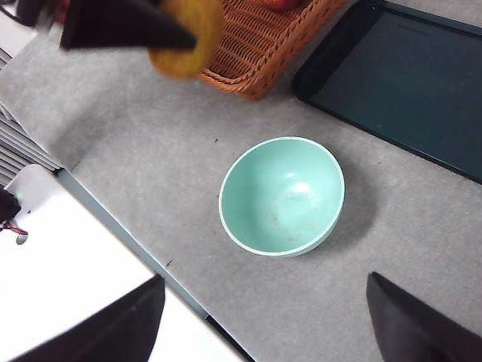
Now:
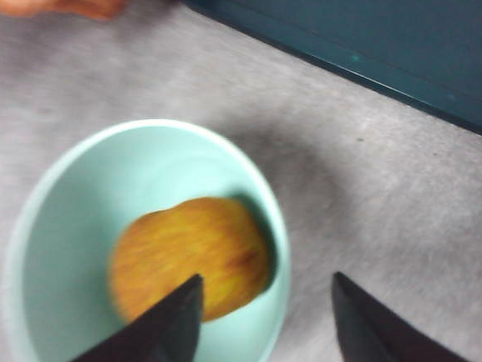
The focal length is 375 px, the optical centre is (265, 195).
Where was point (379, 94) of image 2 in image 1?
[390, 144]
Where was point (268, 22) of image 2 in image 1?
[339, 108]
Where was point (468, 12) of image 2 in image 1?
[433, 111]
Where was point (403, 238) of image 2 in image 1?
[396, 207]
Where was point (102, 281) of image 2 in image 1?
[245, 215]
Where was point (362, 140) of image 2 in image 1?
[380, 162]
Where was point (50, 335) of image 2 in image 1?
[227, 227]
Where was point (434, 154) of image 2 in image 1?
[414, 171]
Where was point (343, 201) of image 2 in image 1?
[369, 189]
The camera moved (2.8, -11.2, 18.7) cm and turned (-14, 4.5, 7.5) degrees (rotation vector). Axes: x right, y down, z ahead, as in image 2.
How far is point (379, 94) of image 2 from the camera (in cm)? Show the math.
Match in image 1: (390, 144)
Lens distortion: small
Without the rotation = (390, 144) rotated by (14, -4.5, -7.5) degrees = (351, 33)
Parallax in y = 33 - 94 = -61 px
Pixels from centre = 33 - 195 = -162 px
Depth = (focal length × move down - pixels from centre × move ahead) / parallax = (375 × (-11.2) - (-162) × 18.7) / (-61) = (-4200 - (-3029.4)) / (-61) = -1170.6 / (-61) = 19.2 cm
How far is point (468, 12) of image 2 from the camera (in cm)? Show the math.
Match in image 1: (433, 111)
Lens distortion: small
Without the rotation = (433, 111) rotated by (14, -4.5, -7.5) degrees = (394, -10)
Parallax in x = 394 - 468 = -74 px
Pixels from centre = 394 - 265 = 129 px
Depth = (focal length × move right - pixels from centre × move ahead) / parallax = (375 × 2.8 - 129 × 18.7) / (-74) = (1050 - 2412.3) / (-74) = -1362.3 / (-74) = 18.4 cm
